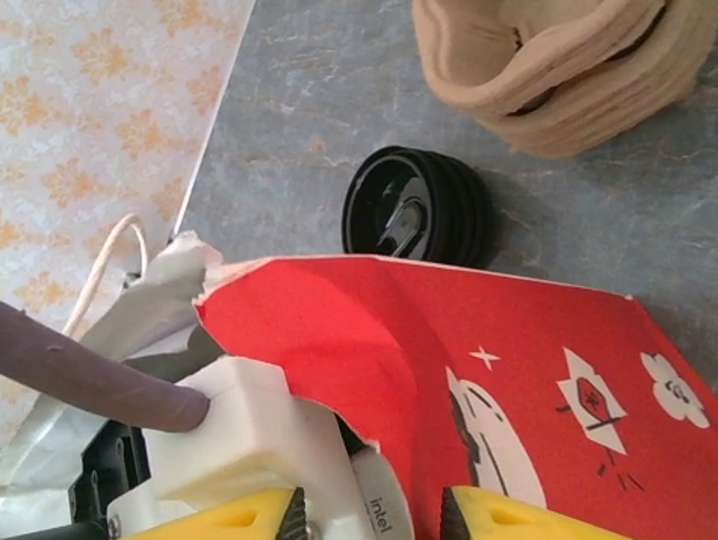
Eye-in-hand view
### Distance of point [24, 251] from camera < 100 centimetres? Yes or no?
Yes.

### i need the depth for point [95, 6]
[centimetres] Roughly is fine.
58

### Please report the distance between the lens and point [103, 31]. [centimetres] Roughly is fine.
60

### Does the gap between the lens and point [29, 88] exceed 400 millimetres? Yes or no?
Yes.

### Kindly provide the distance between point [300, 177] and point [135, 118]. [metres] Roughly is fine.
0.26

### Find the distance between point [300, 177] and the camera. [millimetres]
514

